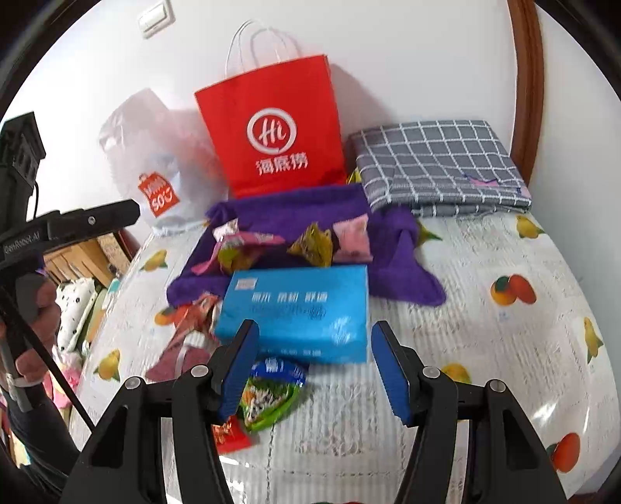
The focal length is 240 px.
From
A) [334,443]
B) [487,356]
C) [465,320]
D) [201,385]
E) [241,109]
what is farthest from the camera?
[241,109]

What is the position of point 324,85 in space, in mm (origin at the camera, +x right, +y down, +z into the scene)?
(14, -278, 297)

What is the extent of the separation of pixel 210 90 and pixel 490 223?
0.530 m

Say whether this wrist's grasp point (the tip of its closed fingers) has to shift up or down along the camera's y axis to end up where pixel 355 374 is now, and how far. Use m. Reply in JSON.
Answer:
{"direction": "down", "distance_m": 0.078}

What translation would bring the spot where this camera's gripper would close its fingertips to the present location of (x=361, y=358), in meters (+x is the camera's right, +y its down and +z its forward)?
(0.044, 0.058, 0.093)

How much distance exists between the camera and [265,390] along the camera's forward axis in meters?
0.195

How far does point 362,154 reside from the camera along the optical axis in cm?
41.3

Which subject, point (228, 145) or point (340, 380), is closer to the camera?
point (340, 380)

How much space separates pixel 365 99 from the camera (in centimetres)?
40.5

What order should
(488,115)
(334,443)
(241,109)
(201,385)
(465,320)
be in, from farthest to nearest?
(488,115), (241,109), (465,320), (334,443), (201,385)

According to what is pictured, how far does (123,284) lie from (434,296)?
594 mm

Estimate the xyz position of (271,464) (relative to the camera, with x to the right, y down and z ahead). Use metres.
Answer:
(-0.043, 0.195, 0.168)

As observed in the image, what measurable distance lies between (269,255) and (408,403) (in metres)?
0.321

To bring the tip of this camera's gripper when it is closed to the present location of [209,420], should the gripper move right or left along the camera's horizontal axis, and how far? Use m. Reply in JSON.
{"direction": "left", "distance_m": 0.034}

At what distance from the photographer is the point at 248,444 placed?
0.581ft

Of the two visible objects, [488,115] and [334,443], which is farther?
[488,115]

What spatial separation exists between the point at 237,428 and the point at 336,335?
0.452 ft

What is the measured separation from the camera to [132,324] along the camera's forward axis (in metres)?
0.322

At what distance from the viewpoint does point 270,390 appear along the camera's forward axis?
198mm

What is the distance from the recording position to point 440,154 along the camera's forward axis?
15.61 inches

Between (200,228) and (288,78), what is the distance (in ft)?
1.161

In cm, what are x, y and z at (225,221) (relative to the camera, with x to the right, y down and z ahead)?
(-17.5, -8.3, 43.7)

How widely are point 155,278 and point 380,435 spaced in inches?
17.78

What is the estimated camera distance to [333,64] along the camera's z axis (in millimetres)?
350

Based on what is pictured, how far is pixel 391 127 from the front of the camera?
1.422 feet

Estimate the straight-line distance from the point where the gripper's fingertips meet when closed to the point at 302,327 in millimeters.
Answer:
86

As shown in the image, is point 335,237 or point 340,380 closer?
point 340,380
